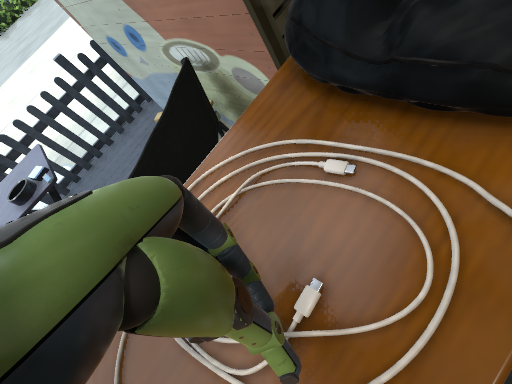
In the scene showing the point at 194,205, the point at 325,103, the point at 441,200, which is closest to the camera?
the point at 194,205

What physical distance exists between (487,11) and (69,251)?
23.7cm

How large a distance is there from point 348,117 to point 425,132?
0.066 m

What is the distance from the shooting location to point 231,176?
29.3 centimetres

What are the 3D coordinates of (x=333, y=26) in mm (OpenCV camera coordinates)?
(65, -138, 238)

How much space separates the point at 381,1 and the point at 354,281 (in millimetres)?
207

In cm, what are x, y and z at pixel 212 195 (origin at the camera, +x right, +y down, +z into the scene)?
(-4.5, 0.4, 29.4)

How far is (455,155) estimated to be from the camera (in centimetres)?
20.0

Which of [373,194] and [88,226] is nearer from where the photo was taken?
[88,226]

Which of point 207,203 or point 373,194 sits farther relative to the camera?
point 207,203

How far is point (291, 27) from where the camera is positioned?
0.943ft

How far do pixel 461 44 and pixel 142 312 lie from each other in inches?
8.63

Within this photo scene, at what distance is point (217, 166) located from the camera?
30.8cm

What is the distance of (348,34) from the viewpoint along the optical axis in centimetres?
23.3

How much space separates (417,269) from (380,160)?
87 millimetres

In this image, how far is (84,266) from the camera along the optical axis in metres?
0.061

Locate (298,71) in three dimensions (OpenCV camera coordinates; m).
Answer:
(0.049, -0.139, 0.329)

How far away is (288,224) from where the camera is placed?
23.5cm

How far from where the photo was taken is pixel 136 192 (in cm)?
9.5

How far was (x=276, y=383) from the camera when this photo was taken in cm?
18.1

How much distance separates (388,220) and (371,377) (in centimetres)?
9.7

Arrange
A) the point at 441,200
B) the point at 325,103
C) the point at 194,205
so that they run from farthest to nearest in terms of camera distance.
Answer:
the point at 325,103 → the point at 441,200 → the point at 194,205

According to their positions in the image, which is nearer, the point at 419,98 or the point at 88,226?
the point at 88,226
